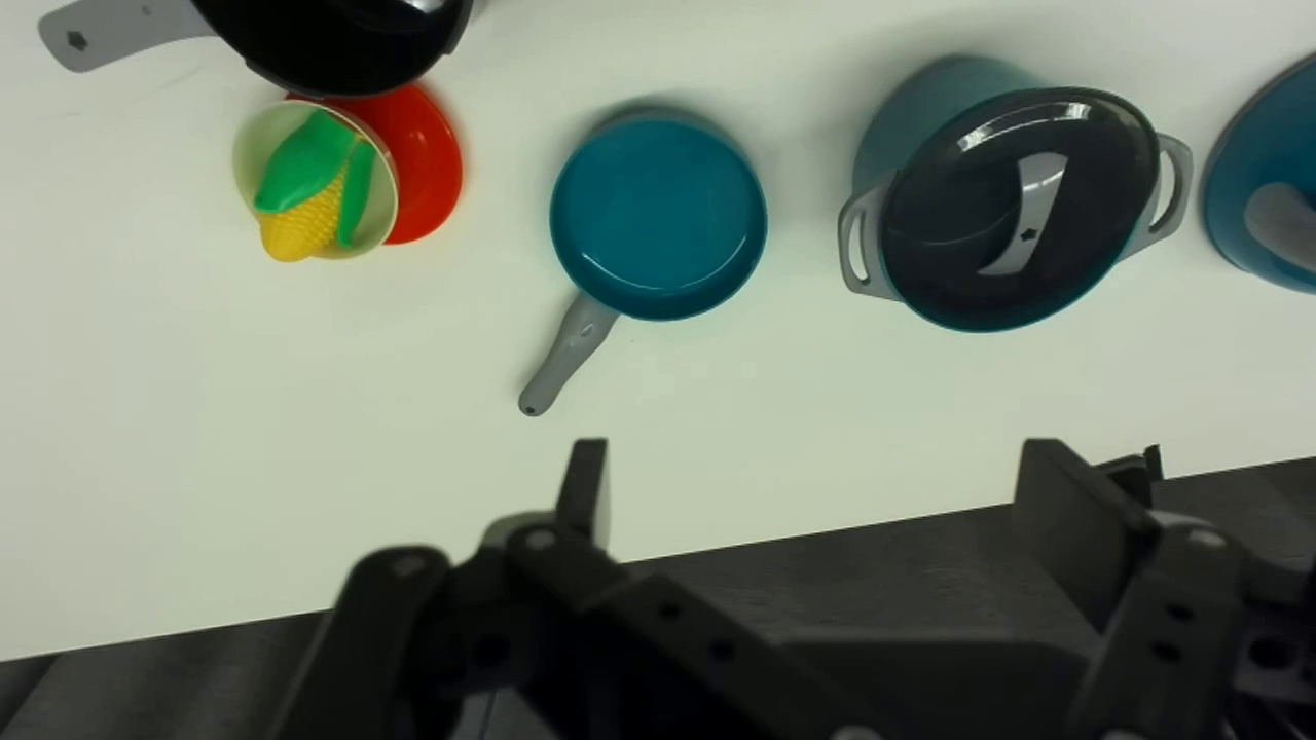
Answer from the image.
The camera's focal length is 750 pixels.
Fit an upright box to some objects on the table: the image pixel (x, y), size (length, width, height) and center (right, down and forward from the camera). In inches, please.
- blue pot: [988, 195]; [5.7, 4.5, 4.3]; [6.1, -3.4, 14.0] in
- blue toy frying pan: [658, 215]; [7.5, 4.4, 0.9]; [-1.3, -2.4, 16.9] in

